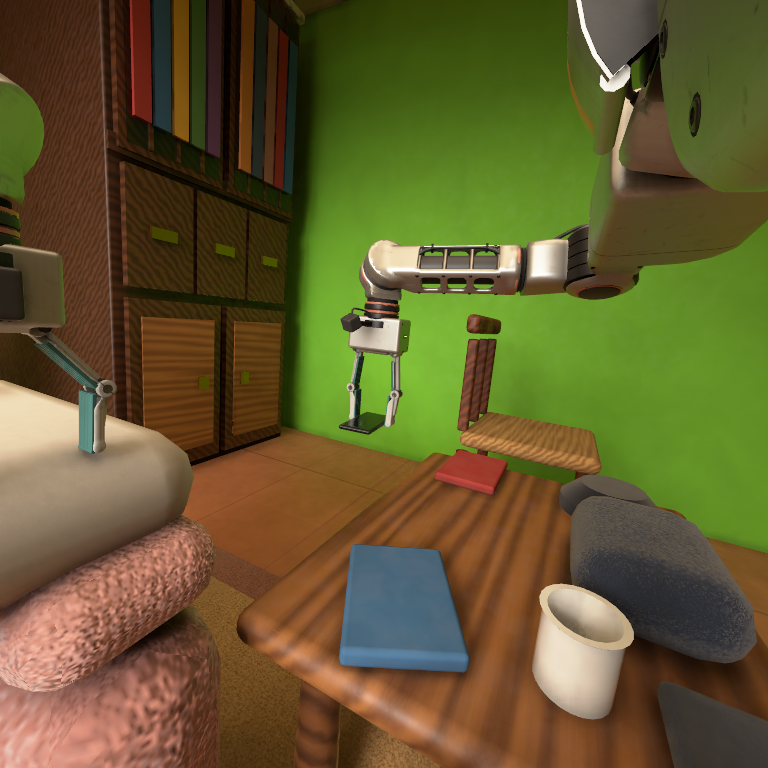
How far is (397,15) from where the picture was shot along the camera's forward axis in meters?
2.19

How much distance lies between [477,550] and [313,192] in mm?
2594

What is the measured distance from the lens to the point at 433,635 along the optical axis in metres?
0.47

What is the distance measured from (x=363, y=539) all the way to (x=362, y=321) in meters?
0.41

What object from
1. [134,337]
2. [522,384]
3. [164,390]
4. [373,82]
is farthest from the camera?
[373,82]

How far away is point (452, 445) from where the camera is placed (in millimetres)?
2333

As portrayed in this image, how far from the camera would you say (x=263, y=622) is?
0.51 meters

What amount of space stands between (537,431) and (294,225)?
2.20 meters

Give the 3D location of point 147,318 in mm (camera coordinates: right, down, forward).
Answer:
(-1079, -299, 1686)

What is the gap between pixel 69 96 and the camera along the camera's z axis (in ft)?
5.11

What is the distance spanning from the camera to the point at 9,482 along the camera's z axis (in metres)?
0.30

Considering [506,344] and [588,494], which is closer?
[588,494]

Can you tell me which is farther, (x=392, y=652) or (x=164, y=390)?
(x=164, y=390)

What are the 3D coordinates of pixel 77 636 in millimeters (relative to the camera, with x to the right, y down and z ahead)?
(-261, 215, 314)

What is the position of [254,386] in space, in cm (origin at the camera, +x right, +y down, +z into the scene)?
(-81.8, 1.6, 233.4)

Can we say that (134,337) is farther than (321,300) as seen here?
No

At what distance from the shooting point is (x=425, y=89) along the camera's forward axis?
2.16m

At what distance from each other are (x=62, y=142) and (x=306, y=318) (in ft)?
4.94

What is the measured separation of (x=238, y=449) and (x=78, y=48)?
6.564ft

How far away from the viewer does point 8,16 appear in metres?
1.70

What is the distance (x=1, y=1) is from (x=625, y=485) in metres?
3.22

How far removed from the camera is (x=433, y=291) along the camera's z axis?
0.64m

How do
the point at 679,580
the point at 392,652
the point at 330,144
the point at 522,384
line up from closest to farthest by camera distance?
the point at 392,652, the point at 679,580, the point at 522,384, the point at 330,144
